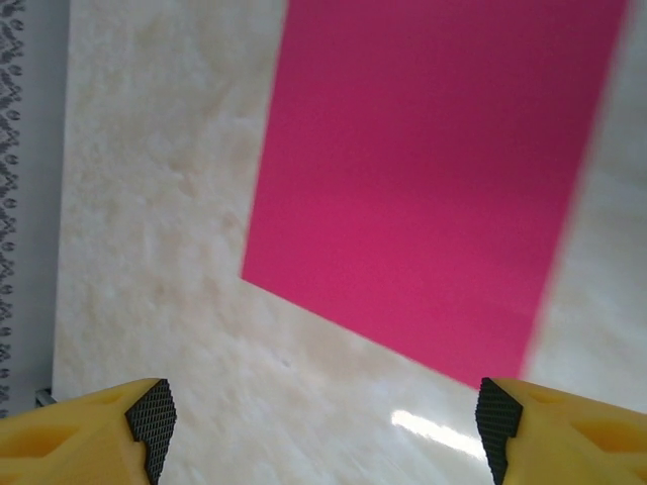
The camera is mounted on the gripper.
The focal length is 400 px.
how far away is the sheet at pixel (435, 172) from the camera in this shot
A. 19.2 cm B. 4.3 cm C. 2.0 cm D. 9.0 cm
A. 19.2 cm
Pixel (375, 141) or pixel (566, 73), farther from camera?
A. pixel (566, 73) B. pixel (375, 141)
B. pixel (375, 141)
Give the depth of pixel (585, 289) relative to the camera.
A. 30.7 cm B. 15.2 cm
B. 15.2 cm
